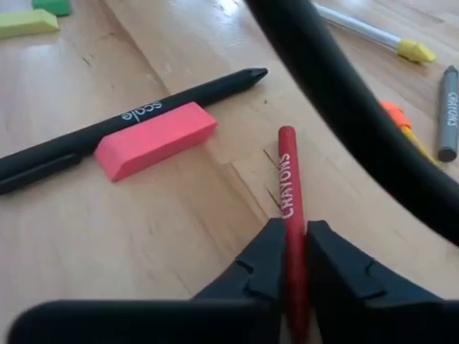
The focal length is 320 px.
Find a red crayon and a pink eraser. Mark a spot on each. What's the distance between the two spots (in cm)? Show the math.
Red crayon: pixel (287, 197), depth ~ 11.0 cm
Pink eraser: pixel (155, 139), depth ~ 11.9 cm
Offset in the image plane ~ 5.3 cm
Depth offset = 11.9 - 11.0 = 0.9 cm
Straight-line distance = sqrt(offset in the image plane**2 + depth offset**2) = sqrt(5.3**2 + 0.9**2) = 5.4 cm
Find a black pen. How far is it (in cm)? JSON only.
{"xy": [115, 125], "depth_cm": 12.2}
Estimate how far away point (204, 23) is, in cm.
20.0
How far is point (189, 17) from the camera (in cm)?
20.4
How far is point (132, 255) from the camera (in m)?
0.10
